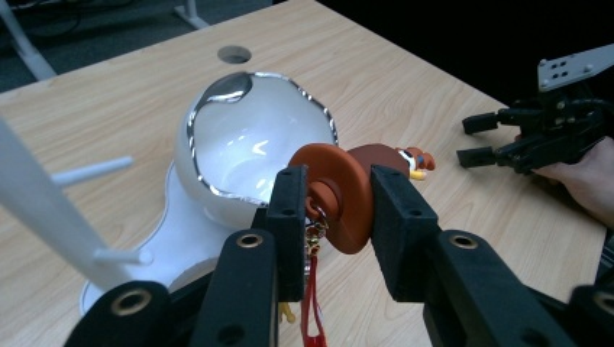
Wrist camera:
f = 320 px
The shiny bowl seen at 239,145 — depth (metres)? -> 0.305 m.
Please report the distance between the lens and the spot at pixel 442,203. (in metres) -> 0.347 m.
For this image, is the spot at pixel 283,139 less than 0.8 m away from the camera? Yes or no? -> Yes.
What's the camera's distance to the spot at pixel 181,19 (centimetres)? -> 175.0 cm.
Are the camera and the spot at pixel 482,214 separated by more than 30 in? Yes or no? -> No.
